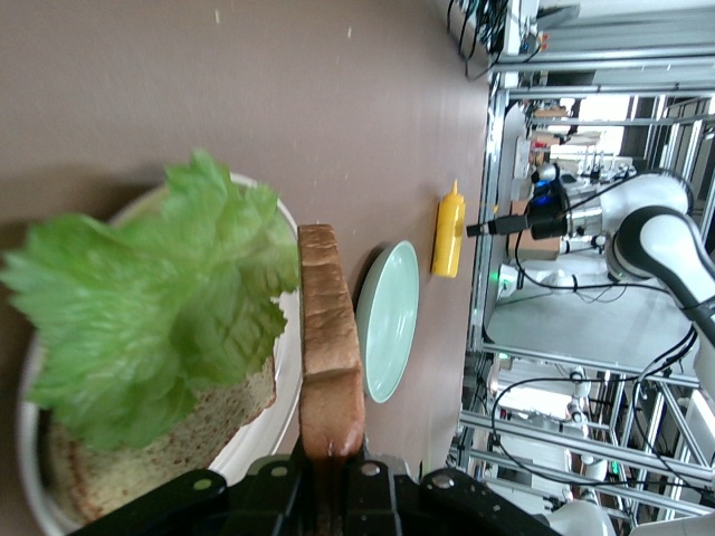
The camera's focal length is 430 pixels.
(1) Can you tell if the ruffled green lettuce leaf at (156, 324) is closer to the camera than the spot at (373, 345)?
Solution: Yes
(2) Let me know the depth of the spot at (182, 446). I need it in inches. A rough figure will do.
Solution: 9
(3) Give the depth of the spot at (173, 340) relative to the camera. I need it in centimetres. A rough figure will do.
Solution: 18
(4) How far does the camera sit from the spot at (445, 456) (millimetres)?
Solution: 1340
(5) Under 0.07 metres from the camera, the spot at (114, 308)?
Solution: No
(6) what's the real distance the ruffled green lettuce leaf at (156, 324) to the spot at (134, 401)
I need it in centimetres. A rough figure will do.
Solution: 3
